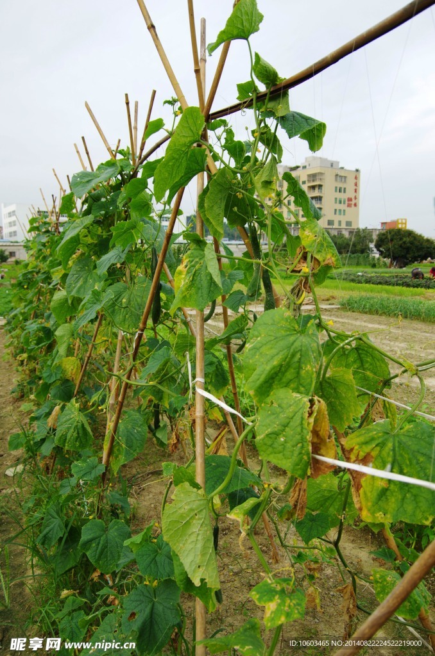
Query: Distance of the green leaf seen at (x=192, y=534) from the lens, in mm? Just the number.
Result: 1006
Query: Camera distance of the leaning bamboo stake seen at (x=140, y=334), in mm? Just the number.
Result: 1612
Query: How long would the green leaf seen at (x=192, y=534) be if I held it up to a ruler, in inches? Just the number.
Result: 8.1
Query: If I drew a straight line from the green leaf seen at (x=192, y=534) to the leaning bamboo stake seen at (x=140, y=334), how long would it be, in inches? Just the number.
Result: 29.2
